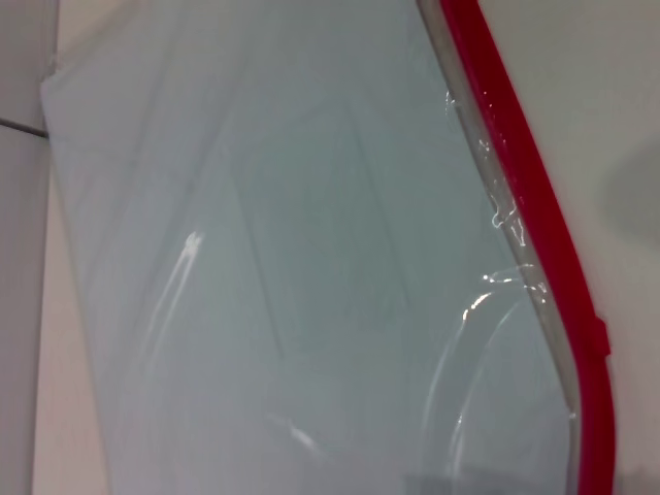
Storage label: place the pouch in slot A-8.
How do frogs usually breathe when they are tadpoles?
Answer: Tadpoles usually breathe through gills.
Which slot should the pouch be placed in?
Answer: Slot A-8.
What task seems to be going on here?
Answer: The robot or gripper may be about to handle the plastic pouch, perhaps to open or close it.
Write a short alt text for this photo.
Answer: A clear plastic pouch with a red edge lies on a pale surface.
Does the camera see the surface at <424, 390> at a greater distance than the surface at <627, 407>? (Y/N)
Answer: Y
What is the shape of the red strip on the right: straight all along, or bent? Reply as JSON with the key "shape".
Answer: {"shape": "bent"}
